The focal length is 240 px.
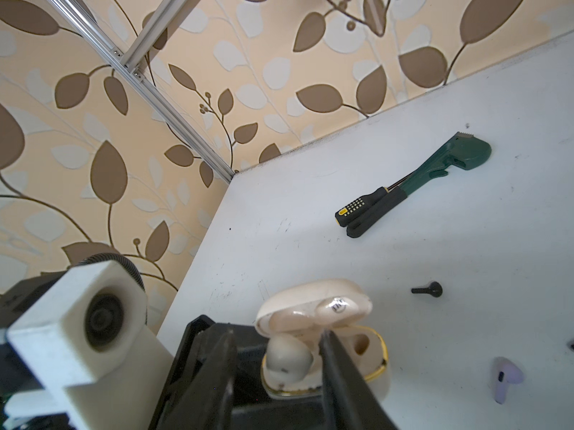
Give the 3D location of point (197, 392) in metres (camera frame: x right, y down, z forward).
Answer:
(-0.024, 0.045, 0.065)

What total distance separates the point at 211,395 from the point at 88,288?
0.192 feet

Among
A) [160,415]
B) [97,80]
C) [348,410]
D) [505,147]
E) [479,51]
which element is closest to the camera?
[348,410]

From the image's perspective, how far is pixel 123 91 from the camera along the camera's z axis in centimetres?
65.4

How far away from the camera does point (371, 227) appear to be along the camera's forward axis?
15.52 inches

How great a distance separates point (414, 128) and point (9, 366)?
0.550 meters

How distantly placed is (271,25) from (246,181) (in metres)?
0.394

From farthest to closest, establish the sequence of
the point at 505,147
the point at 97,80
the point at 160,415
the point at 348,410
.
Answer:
the point at 97,80, the point at 505,147, the point at 160,415, the point at 348,410

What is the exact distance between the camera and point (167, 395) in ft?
0.411

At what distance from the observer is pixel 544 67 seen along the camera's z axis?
381 mm

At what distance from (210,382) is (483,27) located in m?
0.627

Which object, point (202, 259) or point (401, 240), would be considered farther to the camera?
point (202, 259)

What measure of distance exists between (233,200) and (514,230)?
0.623 m

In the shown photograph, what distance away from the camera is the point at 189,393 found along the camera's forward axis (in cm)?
6.5

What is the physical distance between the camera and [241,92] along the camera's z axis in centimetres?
63.8

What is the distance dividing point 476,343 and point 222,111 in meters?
0.715

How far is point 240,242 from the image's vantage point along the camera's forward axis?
1.920 feet

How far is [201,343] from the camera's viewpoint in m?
0.138

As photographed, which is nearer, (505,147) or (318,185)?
(505,147)

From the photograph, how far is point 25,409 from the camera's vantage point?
3.41 inches

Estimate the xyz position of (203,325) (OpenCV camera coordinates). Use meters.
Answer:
(-0.056, 0.070, 0.163)

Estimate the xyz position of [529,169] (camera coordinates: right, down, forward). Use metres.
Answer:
(0.301, -0.054, 0.310)
